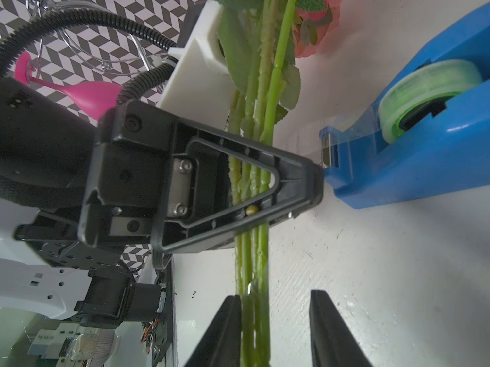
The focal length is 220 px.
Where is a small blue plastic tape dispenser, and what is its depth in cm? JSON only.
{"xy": [478, 137], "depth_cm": 7.9}
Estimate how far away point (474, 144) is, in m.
0.082
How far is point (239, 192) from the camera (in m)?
0.102
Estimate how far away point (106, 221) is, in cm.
10.7
